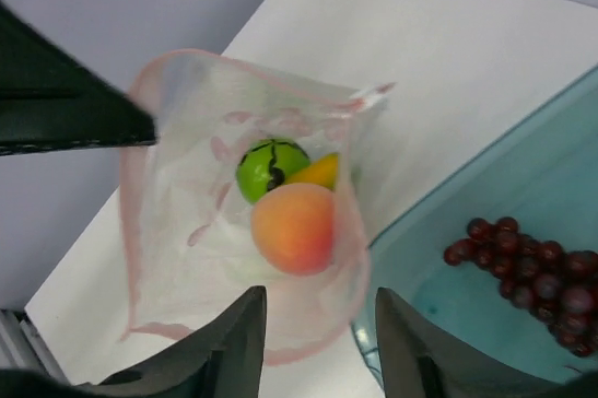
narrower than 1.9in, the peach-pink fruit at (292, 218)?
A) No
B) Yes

A

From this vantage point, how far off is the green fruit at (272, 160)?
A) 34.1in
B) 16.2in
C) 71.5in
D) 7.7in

B

